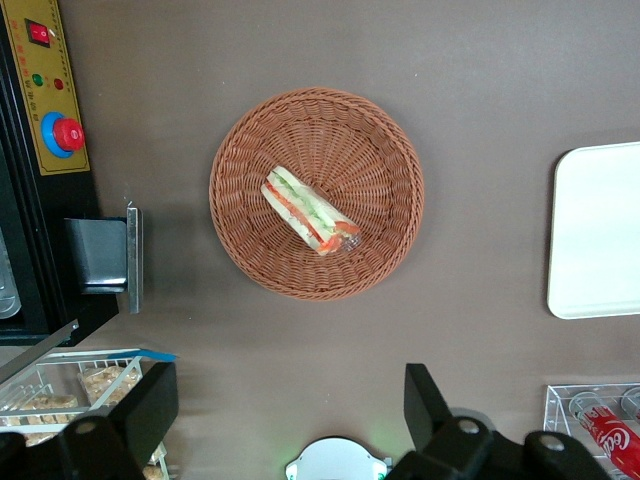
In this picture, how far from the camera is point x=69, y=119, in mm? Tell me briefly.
From where the picture was taken, point x=69, y=119 is about 509 mm away.
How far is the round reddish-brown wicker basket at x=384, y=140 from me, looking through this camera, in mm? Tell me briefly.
The z-distance from the camera to the round reddish-brown wicker basket at x=384, y=140 is 518 mm.
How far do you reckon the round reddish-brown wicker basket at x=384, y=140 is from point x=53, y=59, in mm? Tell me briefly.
The 3D distance between the round reddish-brown wicker basket at x=384, y=140 and point x=53, y=59 comes to 444 mm.
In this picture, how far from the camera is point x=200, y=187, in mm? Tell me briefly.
In this image, the depth of point x=200, y=187 is roughly 589 mm.
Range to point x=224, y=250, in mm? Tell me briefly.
The depth of point x=224, y=250 is 616 mm.
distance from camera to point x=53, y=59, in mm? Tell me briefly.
Seen from the camera, point x=53, y=59 lies at a depth of 501 mm.
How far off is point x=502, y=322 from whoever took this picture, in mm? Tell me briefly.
Point x=502, y=322 is at a depth of 627 mm.
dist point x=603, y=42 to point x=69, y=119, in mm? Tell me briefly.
The 3D distance between point x=603, y=42 and point x=69, y=119 comes to 707 mm.
